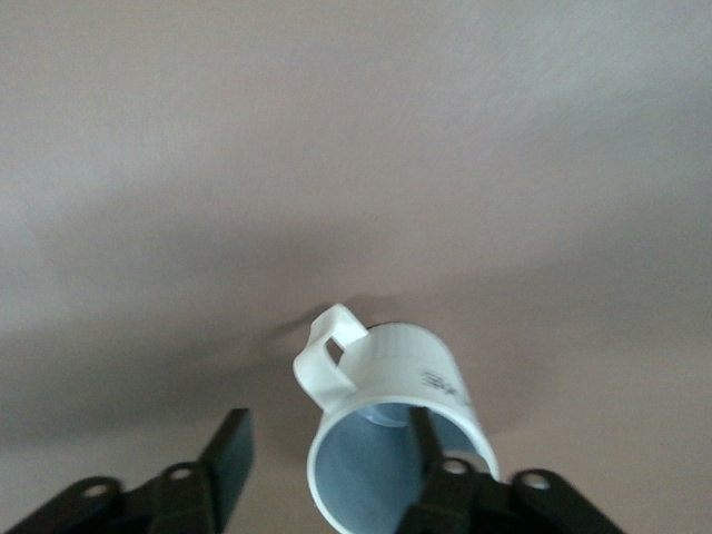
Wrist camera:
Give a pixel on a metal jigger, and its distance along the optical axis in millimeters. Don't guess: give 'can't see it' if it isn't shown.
can't see it
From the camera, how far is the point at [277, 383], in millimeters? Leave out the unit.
285
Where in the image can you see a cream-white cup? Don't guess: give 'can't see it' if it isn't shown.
[389, 373]
